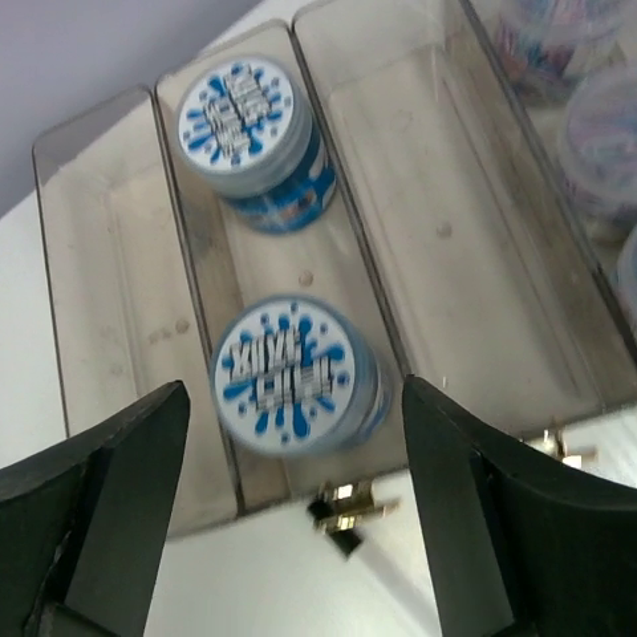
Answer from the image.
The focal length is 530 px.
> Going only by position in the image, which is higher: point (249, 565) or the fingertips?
the fingertips
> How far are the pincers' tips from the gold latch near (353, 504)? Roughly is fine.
4 in
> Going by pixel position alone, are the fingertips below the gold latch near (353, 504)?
no
